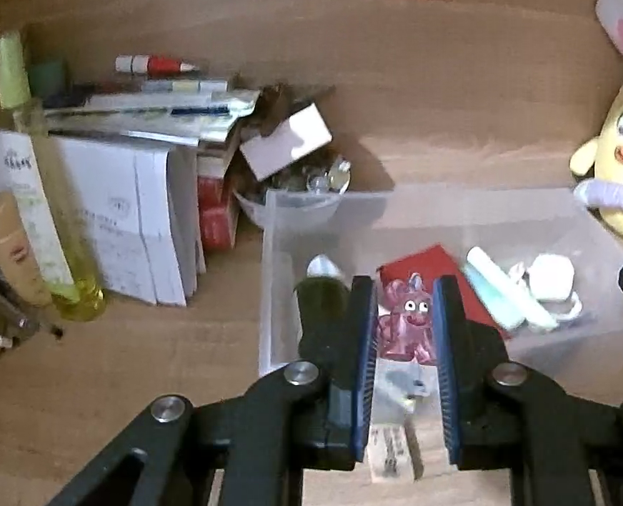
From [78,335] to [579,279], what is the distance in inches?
16.43

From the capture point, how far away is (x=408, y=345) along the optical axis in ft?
0.425

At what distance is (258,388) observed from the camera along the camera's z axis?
0.272 feet

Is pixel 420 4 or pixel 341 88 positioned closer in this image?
pixel 420 4

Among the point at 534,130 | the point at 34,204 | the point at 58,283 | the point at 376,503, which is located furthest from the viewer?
the point at 534,130

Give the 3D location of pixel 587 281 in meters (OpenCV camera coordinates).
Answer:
(0.226, 0.031, 0.314)

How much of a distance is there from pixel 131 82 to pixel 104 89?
37mm

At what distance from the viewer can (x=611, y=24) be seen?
0.337 meters

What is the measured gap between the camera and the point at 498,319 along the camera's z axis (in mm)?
311

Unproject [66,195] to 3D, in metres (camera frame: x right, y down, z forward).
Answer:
(-0.183, -0.033, 0.288)

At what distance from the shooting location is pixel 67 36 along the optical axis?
1.158 feet

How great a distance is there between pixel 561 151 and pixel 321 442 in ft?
1.657

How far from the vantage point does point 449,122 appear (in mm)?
428

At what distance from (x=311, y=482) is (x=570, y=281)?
24.8cm

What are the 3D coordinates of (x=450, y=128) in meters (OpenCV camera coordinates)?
(0.146, -0.131, 0.434)

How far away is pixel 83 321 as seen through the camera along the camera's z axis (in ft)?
1.071

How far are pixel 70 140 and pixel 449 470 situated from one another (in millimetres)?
320

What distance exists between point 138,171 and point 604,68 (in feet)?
1.588

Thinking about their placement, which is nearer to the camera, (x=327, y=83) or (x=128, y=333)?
(x=128, y=333)

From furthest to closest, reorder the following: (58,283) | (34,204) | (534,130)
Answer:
(534,130) → (58,283) → (34,204)

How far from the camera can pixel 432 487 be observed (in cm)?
22.7

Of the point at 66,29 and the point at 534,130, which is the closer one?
the point at 66,29

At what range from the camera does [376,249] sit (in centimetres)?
36.6
